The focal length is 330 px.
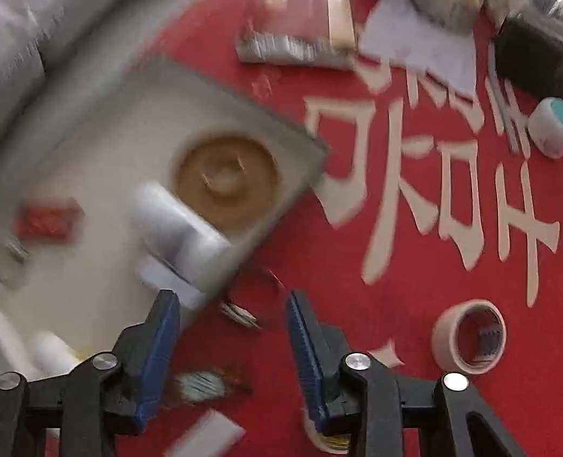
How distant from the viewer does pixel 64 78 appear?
911 mm

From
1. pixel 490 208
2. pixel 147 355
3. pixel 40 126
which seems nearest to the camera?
pixel 147 355

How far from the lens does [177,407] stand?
0.20 meters

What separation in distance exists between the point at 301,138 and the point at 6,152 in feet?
3.53

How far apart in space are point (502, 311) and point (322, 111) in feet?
0.80

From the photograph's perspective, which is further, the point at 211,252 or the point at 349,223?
the point at 349,223

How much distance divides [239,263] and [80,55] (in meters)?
1.24

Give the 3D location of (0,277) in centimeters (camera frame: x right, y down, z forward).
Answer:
(-25.6, 5.0, 22.2)

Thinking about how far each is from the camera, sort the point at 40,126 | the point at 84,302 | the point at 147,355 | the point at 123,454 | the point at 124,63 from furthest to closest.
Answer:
the point at 124,63
the point at 40,126
the point at 84,302
the point at 123,454
the point at 147,355

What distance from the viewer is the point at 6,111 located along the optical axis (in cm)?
64.3

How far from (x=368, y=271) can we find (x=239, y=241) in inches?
3.95

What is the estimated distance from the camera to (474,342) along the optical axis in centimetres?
22.0

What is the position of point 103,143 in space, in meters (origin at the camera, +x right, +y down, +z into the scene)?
(-0.169, -0.081, 0.276)

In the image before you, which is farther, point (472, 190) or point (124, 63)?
point (124, 63)

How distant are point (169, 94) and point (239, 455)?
32.2cm

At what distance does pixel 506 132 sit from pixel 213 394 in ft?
1.24

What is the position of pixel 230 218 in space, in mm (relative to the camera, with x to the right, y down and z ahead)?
(-37, -8, 240)

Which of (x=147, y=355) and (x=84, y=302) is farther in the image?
(x=84, y=302)

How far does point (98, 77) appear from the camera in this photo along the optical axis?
913 millimetres

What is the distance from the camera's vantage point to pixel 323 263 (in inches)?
9.56

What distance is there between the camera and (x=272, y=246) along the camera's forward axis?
0.25 metres

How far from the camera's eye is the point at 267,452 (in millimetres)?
191

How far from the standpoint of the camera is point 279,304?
9.07 inches
